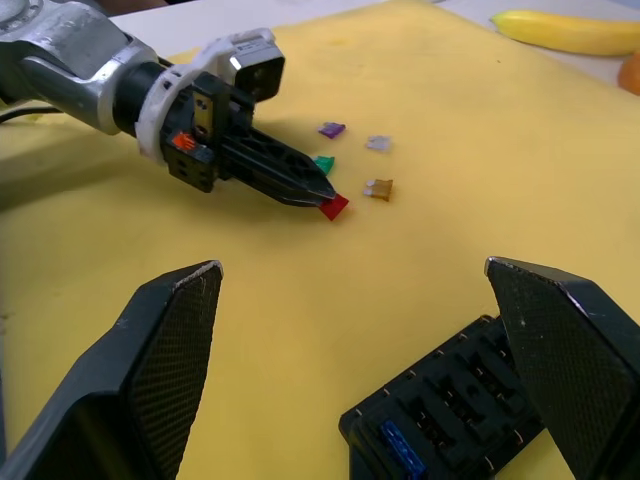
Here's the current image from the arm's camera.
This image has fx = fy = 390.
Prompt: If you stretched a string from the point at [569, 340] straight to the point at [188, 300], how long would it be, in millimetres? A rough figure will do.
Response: 72

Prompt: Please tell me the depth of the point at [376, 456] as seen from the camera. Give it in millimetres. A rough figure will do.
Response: 141

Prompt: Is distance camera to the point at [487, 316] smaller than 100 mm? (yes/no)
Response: no

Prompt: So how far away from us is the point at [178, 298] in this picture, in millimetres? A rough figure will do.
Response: 73

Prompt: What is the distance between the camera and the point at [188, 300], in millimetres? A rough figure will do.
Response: 78

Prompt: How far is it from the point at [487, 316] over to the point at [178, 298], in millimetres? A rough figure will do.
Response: 159

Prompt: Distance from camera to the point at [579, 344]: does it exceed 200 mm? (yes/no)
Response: no

